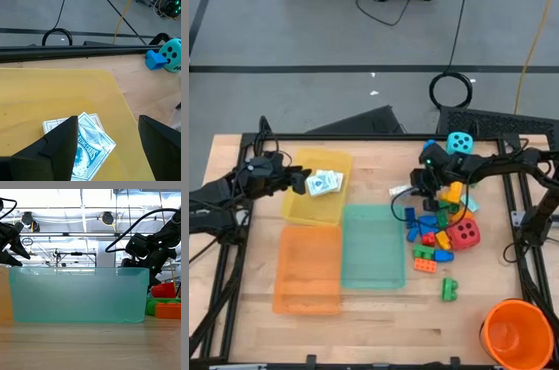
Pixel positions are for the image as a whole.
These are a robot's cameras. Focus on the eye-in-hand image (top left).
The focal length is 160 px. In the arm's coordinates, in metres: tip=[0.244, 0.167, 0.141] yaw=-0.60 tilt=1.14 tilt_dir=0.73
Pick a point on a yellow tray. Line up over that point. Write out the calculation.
Yellow tray: at (30, 86)
Where the gripper would land: (47, 176)
Error right in the image: about -0.054 m
Error up in the image: about 0.104 m
Image right, in the arm's axes = (cos(yaw), sin(yaw)) = (cos(-0.60), sin(-0.60)) = (0.825, -0.565)
Image up, in the arm's axes = (-sin(yaw), cos(yaw)) = (0.565, 0.825)
Move = error right * image right + error up * image up = -0.054 * (0.825, -0.565) + 0.104 * (0.565, 0.825) = (0.014, 0.116) m
New position = tip + move = (0.244, 0.167) + (0.014, 0.116) = (0.258, 0.283) m
Distance to move = sqrt(0.014^2 + 0.116^2) = 0.117 m
Already lined up (within 0.02 m)? 0.117 >= 0.02, so no
